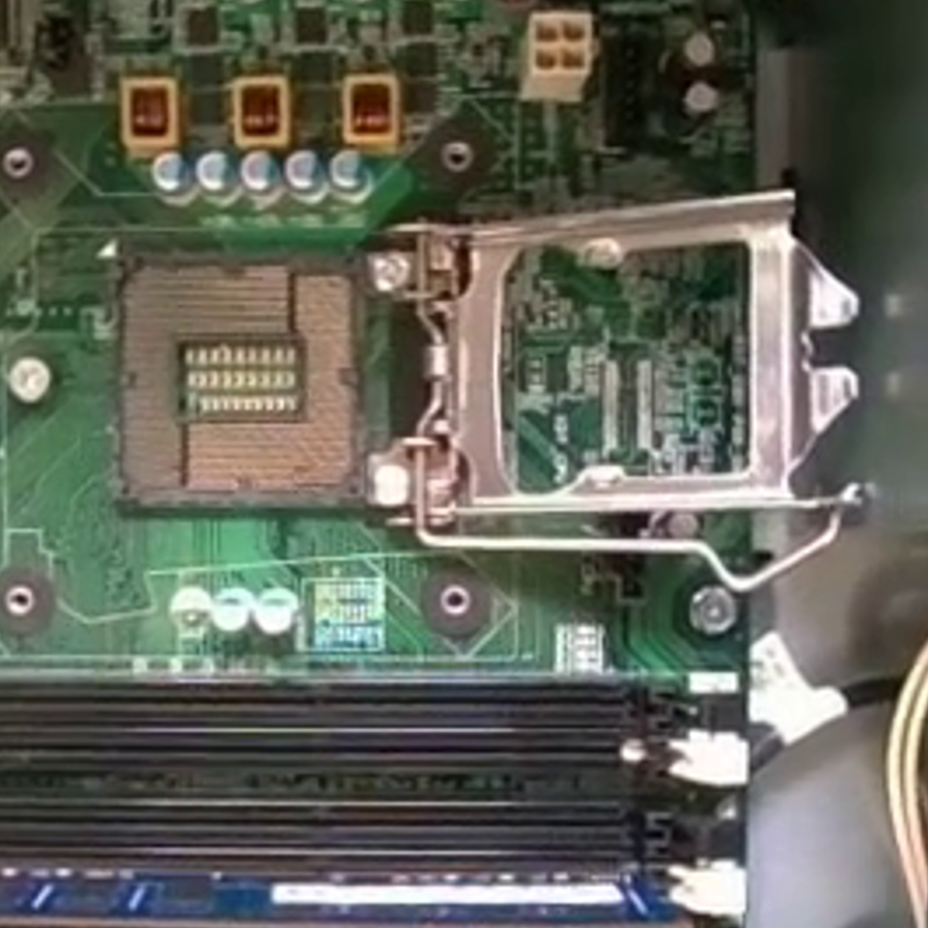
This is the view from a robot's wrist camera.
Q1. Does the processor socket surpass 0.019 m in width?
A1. Yes.

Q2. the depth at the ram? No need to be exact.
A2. Approximately 0.22 m.

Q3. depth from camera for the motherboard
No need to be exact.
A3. Approximately 0.24 m.

